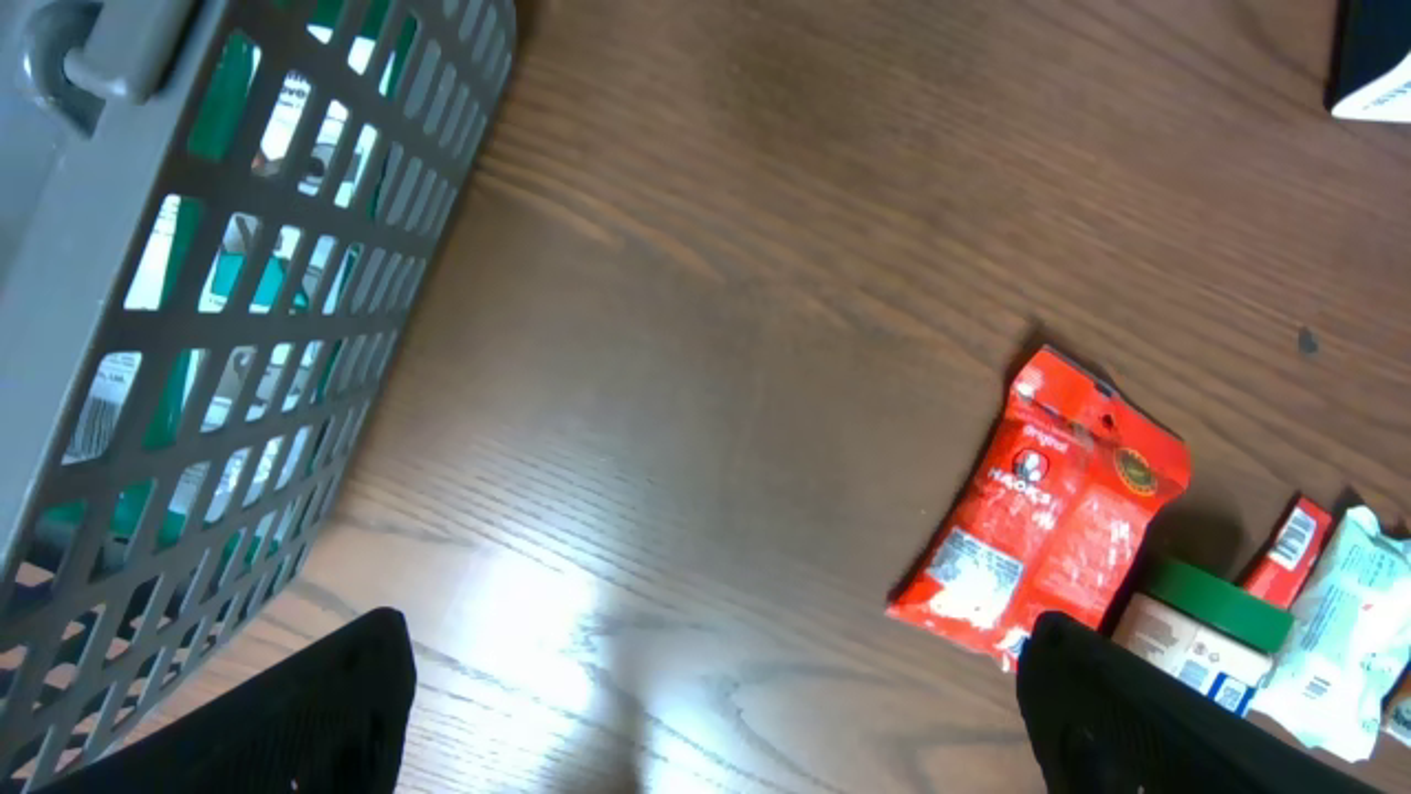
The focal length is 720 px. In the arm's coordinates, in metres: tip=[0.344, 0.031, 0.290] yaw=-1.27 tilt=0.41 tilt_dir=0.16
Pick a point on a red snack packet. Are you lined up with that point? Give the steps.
Red snack packet: pixel (1085, 466)
Spot straight below the gripper: (674, 430)
Offset right in the picture: about 0.214 m
Offset up in the picture: about -0.013 m
Picture right, in the arm's axes = (cos(yaw), sin(yaw)) = (cos(-1.27), sin(-1.27)) = (0.296, -0.955)
Picture up, in the arm's axes = (-sin(yaw), cos(yaw)) = (0.955, 0.296)
Move = offset right * picture right + offset up * picture up = 0.214 * (0.296, -0.955) + (-0.013) * (0.955, 0.296) = (0.051, -0.208) m
Target = tip + move = (0.344, 0.031) + (0.051, -0.208) = (0.395, -0.177) m
Distance to move = sqrt(0.051^2 + (-0.208)^2) = 0.214 m
Lined up (within 0.02 m)? 0.214 >= 0.02, so no
